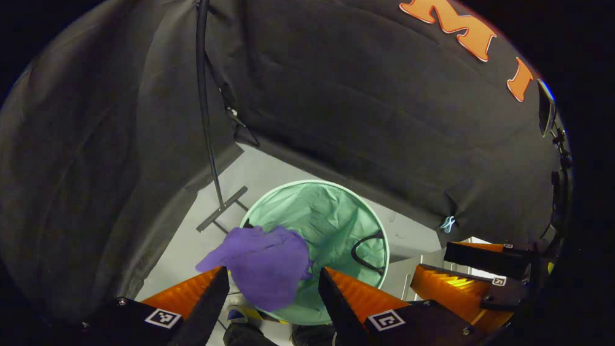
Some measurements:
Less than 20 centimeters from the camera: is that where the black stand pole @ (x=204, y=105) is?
No.
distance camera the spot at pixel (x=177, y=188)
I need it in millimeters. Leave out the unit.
734
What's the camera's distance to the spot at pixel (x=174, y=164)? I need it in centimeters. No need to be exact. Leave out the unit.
67
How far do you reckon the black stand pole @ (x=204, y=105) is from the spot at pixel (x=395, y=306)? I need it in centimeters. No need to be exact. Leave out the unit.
49
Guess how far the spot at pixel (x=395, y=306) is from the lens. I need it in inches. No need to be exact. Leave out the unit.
3
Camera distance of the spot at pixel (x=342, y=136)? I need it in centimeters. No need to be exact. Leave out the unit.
78
